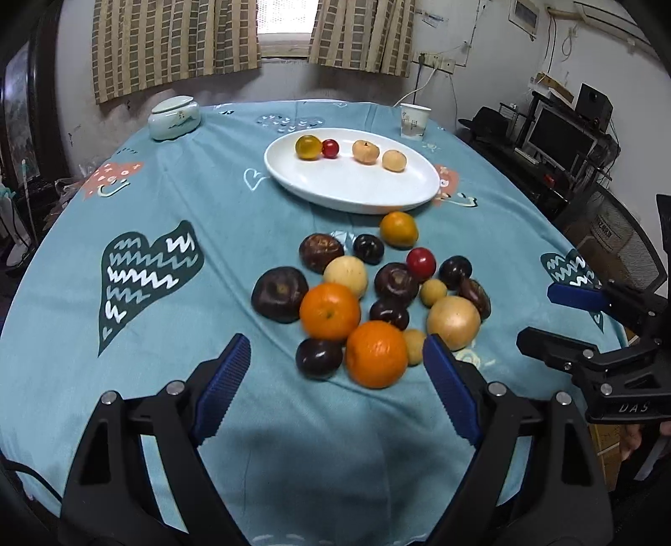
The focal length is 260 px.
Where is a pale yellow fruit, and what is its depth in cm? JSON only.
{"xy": [346, 270], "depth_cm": 20.6}
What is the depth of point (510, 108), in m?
1.00
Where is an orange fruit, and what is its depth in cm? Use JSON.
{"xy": [376, 355], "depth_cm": 15.1}
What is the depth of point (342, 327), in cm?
17.3
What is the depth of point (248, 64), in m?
0.81
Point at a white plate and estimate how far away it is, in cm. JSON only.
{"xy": [346, 185], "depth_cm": 34.1}
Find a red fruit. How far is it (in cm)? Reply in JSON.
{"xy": [420, 260], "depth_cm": 23.4}
